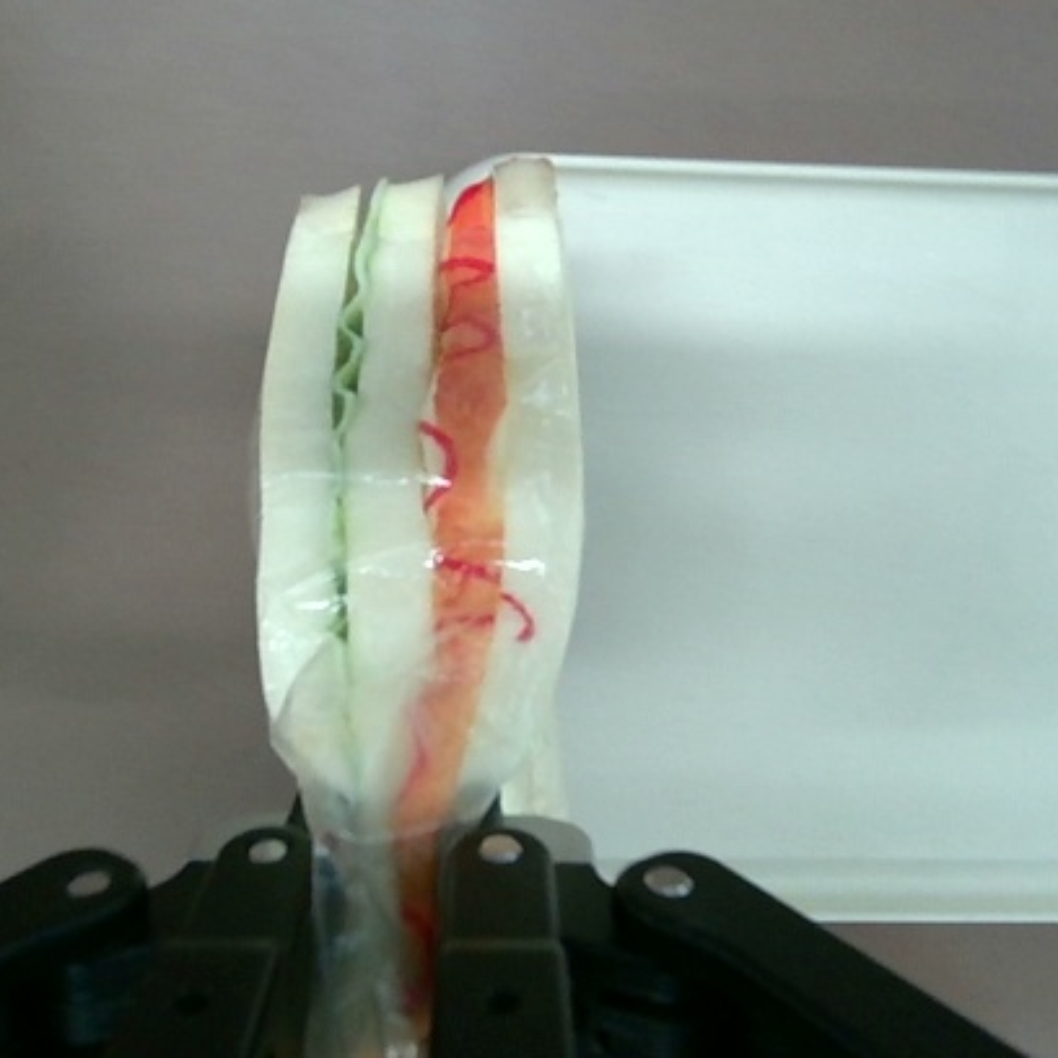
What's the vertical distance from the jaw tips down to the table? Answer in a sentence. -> To bring its tips level with the table, the hand must descend 168 mm.
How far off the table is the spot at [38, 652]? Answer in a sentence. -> Relative to the table, the height of the spot at [38, 652] is 0 mm.
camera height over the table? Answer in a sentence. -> The camera is 312 mm above the table.
